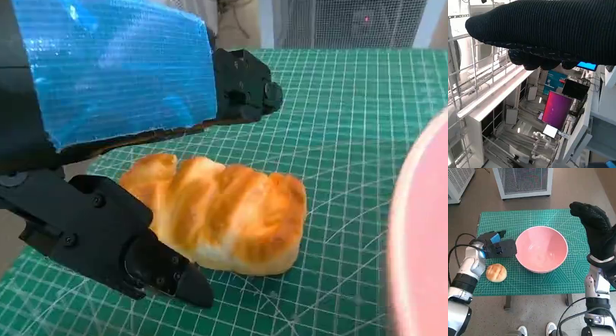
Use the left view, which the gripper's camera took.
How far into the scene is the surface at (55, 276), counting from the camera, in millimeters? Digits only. 186
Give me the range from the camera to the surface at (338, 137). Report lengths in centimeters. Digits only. 23.1
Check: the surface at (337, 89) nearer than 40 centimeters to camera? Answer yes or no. Yes
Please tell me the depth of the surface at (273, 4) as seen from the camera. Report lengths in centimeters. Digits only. 105.7
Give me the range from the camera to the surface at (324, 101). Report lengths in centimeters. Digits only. 26.3
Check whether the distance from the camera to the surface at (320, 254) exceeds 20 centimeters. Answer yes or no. No
